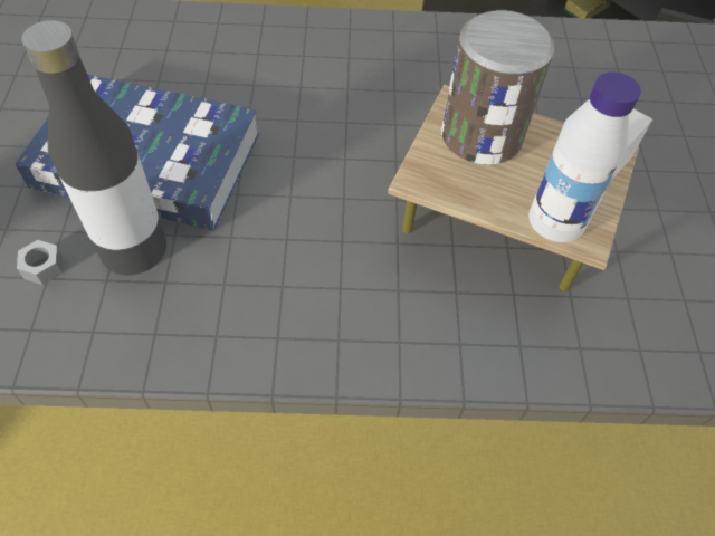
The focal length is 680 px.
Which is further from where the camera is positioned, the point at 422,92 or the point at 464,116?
the point at 422,92

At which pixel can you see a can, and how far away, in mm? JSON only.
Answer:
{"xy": [495, 86], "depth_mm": 527}

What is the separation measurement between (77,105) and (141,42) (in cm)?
35.4

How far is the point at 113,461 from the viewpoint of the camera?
4.611ft

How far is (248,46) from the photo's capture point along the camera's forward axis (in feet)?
2.565

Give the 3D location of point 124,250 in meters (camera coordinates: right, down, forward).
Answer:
(-0.196, -0.015, 0.575)

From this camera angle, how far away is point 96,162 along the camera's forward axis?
490 mm

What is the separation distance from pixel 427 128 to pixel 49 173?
0.348 m

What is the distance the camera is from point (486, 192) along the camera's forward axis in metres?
0.587

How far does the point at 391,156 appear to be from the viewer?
2.284 ft

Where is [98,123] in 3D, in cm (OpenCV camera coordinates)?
(-18.1, -10.1, 47.9)

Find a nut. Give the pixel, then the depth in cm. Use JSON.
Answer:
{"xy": [38, 254], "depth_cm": 60.6}

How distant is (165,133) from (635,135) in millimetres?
424

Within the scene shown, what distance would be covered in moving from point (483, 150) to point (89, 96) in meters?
0.313

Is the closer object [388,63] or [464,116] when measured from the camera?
[464,116]

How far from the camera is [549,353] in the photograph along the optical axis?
0.579 m

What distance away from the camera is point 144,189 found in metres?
0.549

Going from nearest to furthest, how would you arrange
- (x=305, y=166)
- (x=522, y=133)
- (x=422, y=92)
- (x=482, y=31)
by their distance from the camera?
(x=482, y=31)
(x=522, y=133)
(x=305, y=166)
(x=422, y=92)

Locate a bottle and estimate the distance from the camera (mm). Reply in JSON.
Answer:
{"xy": [585, 159], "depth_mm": 482}

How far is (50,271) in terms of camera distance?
59.3 cm
